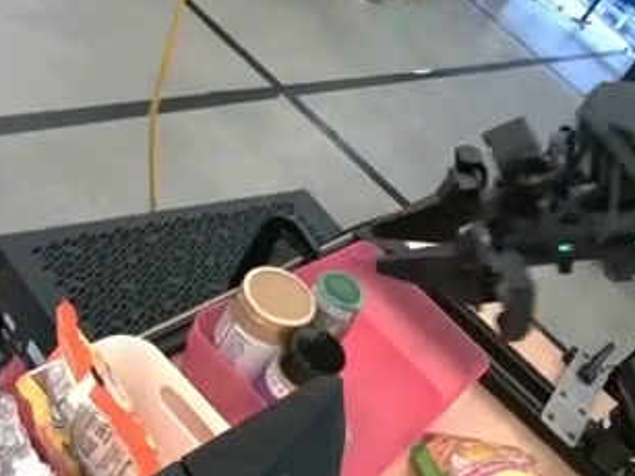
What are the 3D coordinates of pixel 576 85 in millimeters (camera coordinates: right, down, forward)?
(1945, -1156, 4853)

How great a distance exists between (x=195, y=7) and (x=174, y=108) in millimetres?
884

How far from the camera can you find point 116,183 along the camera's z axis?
2045 mm

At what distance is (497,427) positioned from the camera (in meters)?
0.69

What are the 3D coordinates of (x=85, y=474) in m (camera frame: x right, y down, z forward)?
(-0.113, 0.118, 0.352)

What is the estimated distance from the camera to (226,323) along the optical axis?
0.52 meters

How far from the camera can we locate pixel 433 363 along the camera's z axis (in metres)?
0.70

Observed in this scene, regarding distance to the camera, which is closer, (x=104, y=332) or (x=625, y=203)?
(x=625, y=203)

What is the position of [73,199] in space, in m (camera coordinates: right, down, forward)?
(-0.624, -0.096, 1.919)

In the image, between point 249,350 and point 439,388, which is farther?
point 439,388

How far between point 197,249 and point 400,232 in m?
0.65

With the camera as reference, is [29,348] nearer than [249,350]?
No

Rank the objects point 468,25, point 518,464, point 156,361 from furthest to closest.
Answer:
point 468,25
point 518,464
point 156,361

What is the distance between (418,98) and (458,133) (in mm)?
282

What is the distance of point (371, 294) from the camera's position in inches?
28.81

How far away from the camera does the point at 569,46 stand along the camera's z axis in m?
4.94

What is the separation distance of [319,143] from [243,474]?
2.73 metres

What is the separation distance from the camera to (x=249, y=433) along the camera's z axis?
84 millimetres

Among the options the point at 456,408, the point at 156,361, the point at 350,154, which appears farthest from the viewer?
the point at 350,154

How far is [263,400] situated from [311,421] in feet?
1.40

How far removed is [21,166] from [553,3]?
4.28 m

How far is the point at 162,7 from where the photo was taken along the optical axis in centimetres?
296.9

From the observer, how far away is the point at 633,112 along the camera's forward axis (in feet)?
1.35
